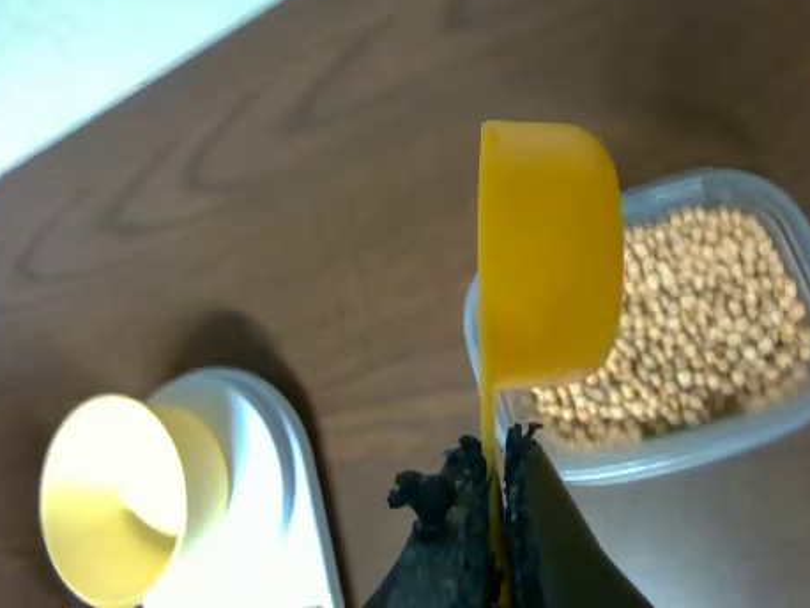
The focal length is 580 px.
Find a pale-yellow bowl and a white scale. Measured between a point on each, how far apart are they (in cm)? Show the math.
Pale-yellow bowl: at (135, 469), depth ≈ 37.7 cm
White scale: at (260, 562), depth ≈ 35.3 cm
Difference in the image plane ≈ 10.5 cm
Depth difference = 37.7 - 35.3 = 2.4 cm
Straight-line distance = √(difference in the image plane² + depth difference²) = √(10.5² + 2.4²) = 10.8 cm
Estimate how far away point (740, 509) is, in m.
0.296
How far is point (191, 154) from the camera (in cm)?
45.5
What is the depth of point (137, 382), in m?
0.446
